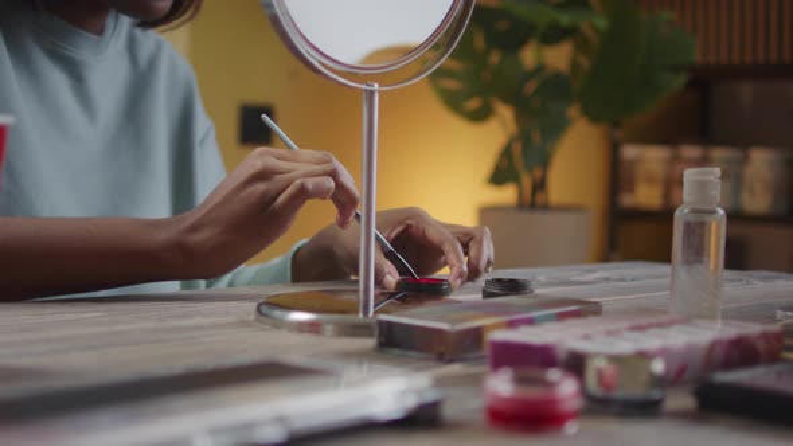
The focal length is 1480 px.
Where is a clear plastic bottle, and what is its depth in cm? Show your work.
Location: (699, 246)
Edge pixels: (695, 317), (702, 168)
Size in pixels = sqrt((702 - 695)^2 + (317 - 168)^2) = 149 px
Actual size: about 10.6 cm
Depth = focal length * actual size / size in pixels = 1480 * 10.6 / 149 = 105.3 cm
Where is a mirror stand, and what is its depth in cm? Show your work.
Location: (368, 200)
Edge pixels: (366, 316), (371, 82)
Size in pixels = sqrt((371 - 366)^2 + (316 - 82)^2) = 234 px
Actual size: about 15.4 cm
Depth = focal length * actual size / size in pixels = 1480 * 15.4 / 234 = 97.4 cm
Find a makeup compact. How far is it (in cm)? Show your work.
Location: (471, 324)
Edge pixels: (379, 337), (597, 302)
Size in pixels = sqrt((597 - 379)^2 + (337 - 302)^2) = 221 px
Actual size: about 13.5 cm
Depth = focal length * actual size / size in pixels = 1480 * 13.5 / 221 = 90.4 cm
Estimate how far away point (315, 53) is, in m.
0.962
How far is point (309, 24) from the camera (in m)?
0.956
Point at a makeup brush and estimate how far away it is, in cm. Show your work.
Location: (378, 235)
Edge pixels: (262, 114), (415, 278)
Size in pixels = sqrt((415 - 262)^2 + (278 - 114)^2) = 224 px
Actual size: about 18.5 cm
Depth = focal length * actual size / size in pixels = 1480 * 18.5 / 224 = 122.2 cm
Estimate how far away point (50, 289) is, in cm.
118.6
